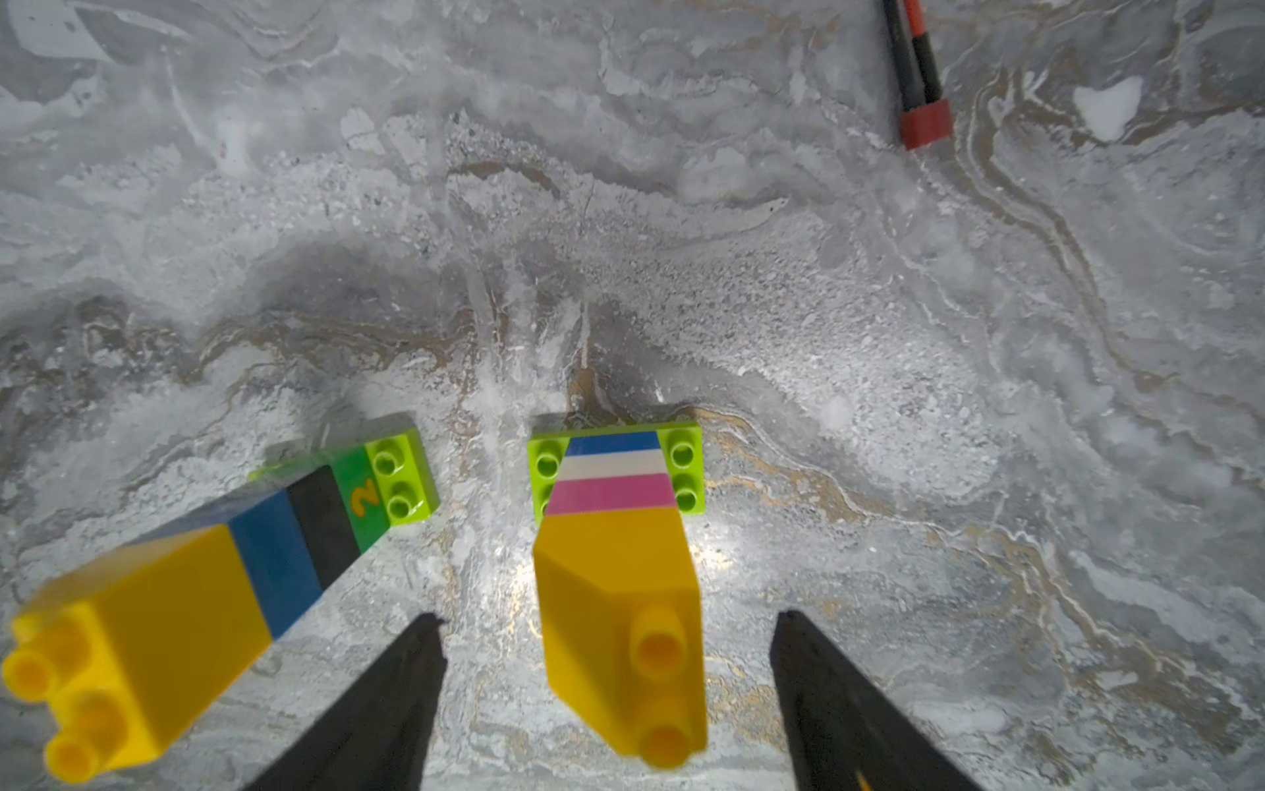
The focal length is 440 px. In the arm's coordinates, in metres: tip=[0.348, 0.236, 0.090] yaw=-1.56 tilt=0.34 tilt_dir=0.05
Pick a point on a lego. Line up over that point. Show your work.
Lego: at (620, 617)
Where the gripper would land: (615, 639)
Offset right in the picture ≈ 0.001 m
Offset up in the picture ≈ 0.017 m
Picture right, in the arm's axes = (cos(yaw), sin(yaw)) = (cos(-1.56), sin(-1.56)) = (0.011, -1.000)
Picture up, in the arm's axes = (-sin(yaw), cos(yaw)) = (1.000, 0.011)
Move = offset right * picture right + offset up * picture up = 0.001 * (0.011, -1.000) + 0.017 * (1.000, 0.011) = (0.017, -0.001) m
Goal = tip + move = (0.348, 0.236) + (0.017, -0.001) = (0.365, 0.235) m
Length of the move = sqrt(0.017^2 + (-0.001)^2) = 0.017 m
Lined up before moving (within 0.02 m)? 0.017 < 0.02, so yes
